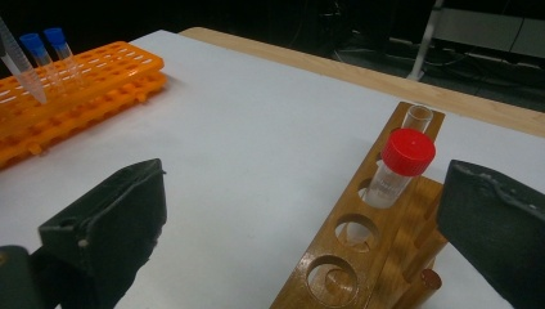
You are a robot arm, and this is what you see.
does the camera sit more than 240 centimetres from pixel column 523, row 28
no
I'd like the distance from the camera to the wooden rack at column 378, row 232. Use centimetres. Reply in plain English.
Somewhere near 14 centimetres.
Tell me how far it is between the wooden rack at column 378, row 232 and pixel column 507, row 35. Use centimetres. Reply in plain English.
Looks like 168 centimetres.
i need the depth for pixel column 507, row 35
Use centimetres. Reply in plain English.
131 centimetres from the camera.
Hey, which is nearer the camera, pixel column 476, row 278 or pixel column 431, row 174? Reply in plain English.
Pixel column 476, row 278 is nearer.
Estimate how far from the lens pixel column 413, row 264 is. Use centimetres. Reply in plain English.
I'd say 18 centimetres.
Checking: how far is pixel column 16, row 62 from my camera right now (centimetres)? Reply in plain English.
Somewhere near 24 centimetres.
